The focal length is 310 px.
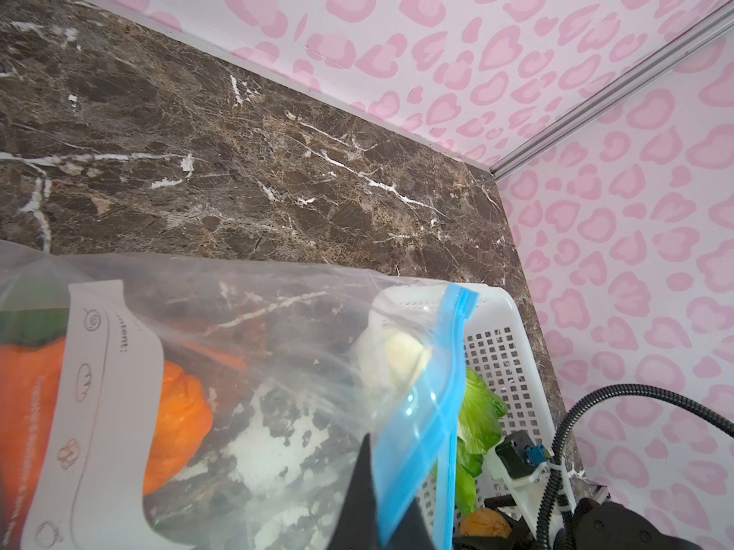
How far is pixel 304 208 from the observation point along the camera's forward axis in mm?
399

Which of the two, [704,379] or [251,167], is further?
[704,379]

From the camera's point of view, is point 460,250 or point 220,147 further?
point 460,250

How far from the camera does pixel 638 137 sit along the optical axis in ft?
1.979

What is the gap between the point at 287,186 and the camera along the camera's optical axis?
39.5 cm

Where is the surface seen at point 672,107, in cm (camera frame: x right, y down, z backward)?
(58.2, -29.8, -56.3)

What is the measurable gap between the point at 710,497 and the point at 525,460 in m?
0.551

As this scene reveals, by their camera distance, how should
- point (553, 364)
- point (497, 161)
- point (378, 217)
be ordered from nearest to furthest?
1. point (378, 217)
2. point (553, 364)
3. point (497, 161)

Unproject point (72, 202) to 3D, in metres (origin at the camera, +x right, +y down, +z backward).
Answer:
(-0.243, -0.057, -0.264)

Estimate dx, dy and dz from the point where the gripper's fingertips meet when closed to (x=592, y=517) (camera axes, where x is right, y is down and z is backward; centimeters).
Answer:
(16.9, 12.2, -13.4)

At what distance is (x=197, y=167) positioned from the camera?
0.335m

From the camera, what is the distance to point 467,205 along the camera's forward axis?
65.3 cm

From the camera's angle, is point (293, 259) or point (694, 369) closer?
point (293, 259)

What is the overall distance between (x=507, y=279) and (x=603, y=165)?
31.4 cm

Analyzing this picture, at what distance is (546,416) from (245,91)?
1.809 ft

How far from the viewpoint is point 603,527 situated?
0.220 meters

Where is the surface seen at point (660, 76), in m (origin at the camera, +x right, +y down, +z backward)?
(0.570, -0.359, -0.575)

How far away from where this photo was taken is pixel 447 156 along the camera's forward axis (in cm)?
67.0

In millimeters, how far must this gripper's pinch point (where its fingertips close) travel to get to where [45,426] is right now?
181

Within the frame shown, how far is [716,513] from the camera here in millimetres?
521

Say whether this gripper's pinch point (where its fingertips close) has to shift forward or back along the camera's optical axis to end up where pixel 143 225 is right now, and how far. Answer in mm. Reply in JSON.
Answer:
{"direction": "forward", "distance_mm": 194}

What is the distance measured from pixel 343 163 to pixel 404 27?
0.200 m

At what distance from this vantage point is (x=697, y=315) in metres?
0.540

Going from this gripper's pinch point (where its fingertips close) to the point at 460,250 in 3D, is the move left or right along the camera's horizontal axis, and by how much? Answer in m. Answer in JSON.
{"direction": "right", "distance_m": 0.177}

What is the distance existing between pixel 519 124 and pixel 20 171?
2.602 feet

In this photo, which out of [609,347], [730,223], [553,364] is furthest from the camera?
[553,364]

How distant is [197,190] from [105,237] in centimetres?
9.1
